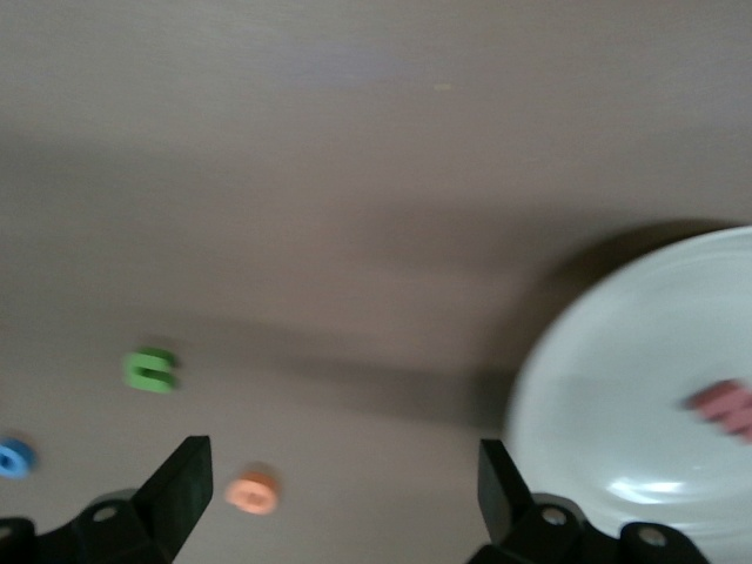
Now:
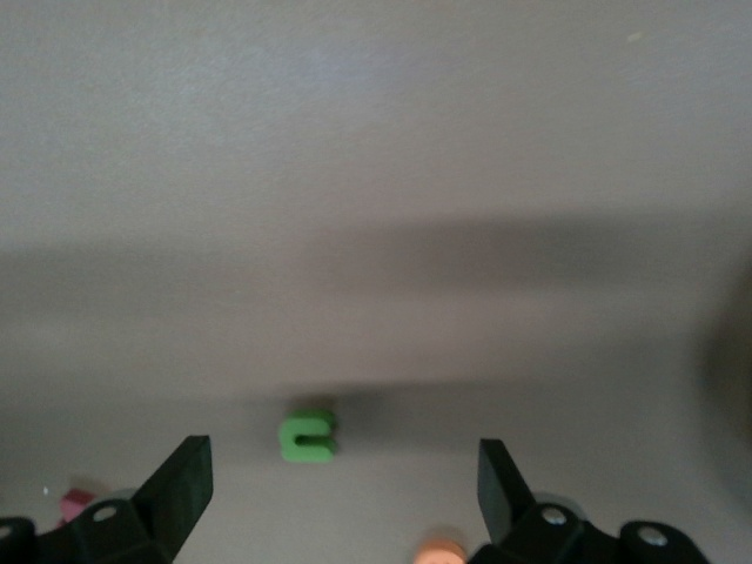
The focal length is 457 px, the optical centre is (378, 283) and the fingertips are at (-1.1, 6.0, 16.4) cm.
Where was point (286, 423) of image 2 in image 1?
[133, 357]
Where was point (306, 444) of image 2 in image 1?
[149, 376]
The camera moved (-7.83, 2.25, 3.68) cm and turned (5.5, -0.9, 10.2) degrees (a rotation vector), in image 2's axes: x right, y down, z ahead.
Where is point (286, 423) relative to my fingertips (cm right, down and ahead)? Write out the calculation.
Match in image 1: (133, 357)
Lens distortion: small
With the camera's turn undone = (133, 357) rotated by (-5.5, 0.9, -10.2) degrees = (157, 445)
Disparity in x = 157 − 286 = -129 px
Pixels from centre = 157 − 378 = -221 px
Depth = (focal length × move right − pixels from centre × move ahead) ÷ disparity = (457 × (-7.83) − (-221) × 3.68) ÷ (-129) = (-3578.31 − (-813.28)) ÷ (-129) = -2765.03 ÷ (-129) = 21.4 cm
Right of the camera = (x − centre x) × depth ÷ focal length = (286 − 378) × 21.4 ÷ 457 = -4.3 cm
Down from the camera = (y − centre y) × depth ÷ focal length = (423 − 283) × 21.4 ÷ 457 = 6.6 cm
Offset = (right, down, depth) − fingertips = (-4.3, 6.6, 21.4) − (-1.1, 6.0, 16.4) = (-3.2, 0.6, 5.0) cm
Between the fingers? no
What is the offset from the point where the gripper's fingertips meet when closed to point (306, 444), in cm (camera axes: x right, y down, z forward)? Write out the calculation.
Match in image 1: (149, 376)
Lens distortion: small
With the camera's turn undone = (149, 376) rotated by (-5.5, 0.9, -10.2) degrees = (176, 461)
Disparity in x = 176 − 306 = -130 px
Pixels from centre = 176 − 378 = -202 px
Depth = (focal length × move right − pixels from centre × move ahead) ÷ disparity = (457 × (-7.83) − (-202) × 3.68) ÷ (-130) = (-3578.31 − (-743.36)) ÷ (-130) = -2834.95 ÷ (-130) = 21.8 cm
Right of the camera = (x − centre x) × depth ÷ focal length = (306 − 378) × 21.8 ÷ 457 = -3.4 cm
Down from the camera = (y − centre y) × depth ÷ focal length = (444 − 283) × 21.8 ÷ 457 = 7.7 cm
Offset = (right, down, depth) − fingertips = (-3.4, 7.7, 21.8) − (-1.1, 6.0, 16.4) = (-2.3, 1.7, 5.4) cm
Between the fingers? no
